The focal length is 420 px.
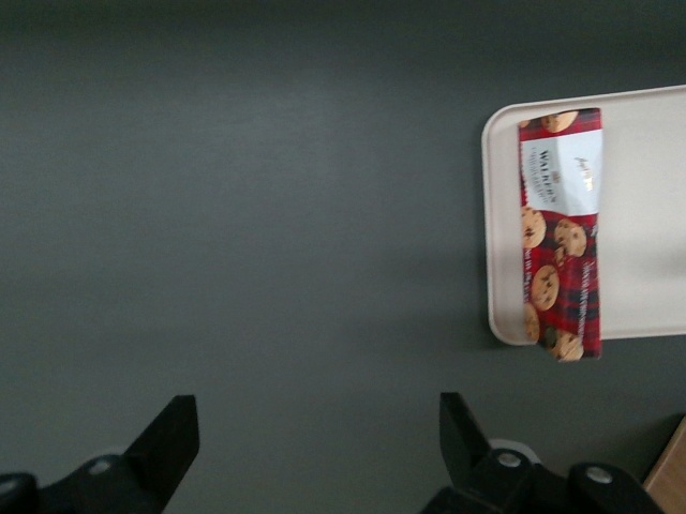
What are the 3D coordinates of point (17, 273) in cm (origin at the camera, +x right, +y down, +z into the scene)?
(-40.8, 1.4, 51.3)

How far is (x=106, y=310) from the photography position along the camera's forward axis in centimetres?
51.4

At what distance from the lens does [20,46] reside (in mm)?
460

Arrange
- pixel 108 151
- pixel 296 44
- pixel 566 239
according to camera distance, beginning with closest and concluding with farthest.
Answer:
pixel 566 239, pixel 296 44, pixel 108 151

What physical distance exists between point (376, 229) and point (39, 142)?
0.404 meters

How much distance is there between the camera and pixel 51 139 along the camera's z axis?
478mm

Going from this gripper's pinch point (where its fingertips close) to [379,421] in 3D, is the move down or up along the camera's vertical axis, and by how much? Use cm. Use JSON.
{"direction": "down", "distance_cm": 14.5}

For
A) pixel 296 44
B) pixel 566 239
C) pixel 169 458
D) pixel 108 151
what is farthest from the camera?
pixel 108 151

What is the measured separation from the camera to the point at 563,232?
1.287ft

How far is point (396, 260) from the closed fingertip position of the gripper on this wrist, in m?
0.324

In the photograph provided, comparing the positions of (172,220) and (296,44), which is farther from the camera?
(172,220)

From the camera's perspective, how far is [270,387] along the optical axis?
0.517 metres

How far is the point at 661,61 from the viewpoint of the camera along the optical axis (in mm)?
415

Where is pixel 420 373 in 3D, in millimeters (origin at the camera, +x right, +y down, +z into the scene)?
(89, 133, 498)

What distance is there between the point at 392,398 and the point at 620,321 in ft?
0.903

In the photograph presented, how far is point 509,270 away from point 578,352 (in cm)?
11.2

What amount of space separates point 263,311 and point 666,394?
0.482m

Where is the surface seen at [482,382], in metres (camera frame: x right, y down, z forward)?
(0.163, 0.144, 0.495)

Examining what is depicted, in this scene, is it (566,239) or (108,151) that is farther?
(108,151)

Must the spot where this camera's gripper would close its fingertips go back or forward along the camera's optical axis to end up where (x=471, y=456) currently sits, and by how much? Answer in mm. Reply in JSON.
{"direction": "back", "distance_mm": 53}

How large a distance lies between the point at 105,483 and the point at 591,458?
57.1cm

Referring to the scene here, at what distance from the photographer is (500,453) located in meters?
0.106

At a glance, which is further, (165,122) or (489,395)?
(489,395)

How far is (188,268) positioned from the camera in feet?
1.628

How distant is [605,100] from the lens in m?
0.425

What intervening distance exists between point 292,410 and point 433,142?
1.187 feet

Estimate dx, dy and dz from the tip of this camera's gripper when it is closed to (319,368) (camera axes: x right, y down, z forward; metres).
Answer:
(-0.020, 0.077, 0.344)
